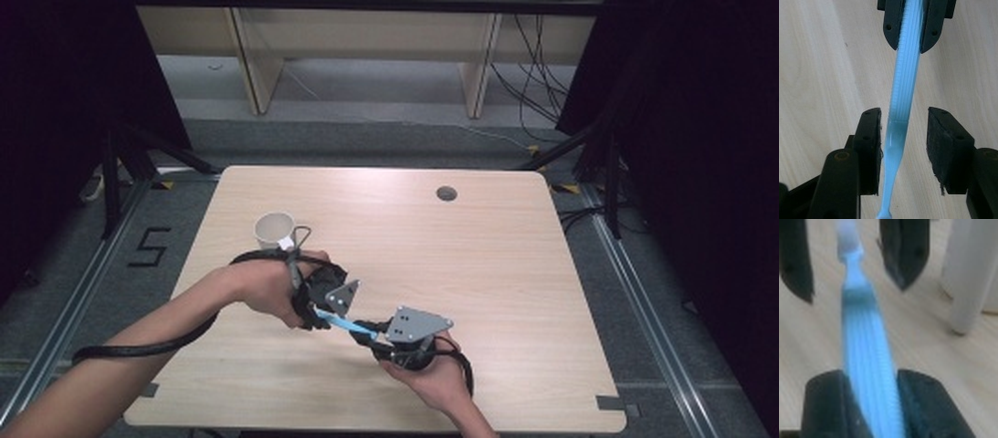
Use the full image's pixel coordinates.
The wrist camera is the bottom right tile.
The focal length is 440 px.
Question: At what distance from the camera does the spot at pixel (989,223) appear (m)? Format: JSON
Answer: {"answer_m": 0.255}

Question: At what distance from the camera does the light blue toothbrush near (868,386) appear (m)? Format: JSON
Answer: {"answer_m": 0.100}

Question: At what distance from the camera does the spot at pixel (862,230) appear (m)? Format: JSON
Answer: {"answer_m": 0.422}

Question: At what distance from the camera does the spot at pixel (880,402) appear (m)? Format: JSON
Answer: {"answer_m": 0.095}

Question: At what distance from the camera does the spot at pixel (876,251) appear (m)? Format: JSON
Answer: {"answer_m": 0.386}

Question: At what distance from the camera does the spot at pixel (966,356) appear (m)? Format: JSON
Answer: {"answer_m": 0.271}

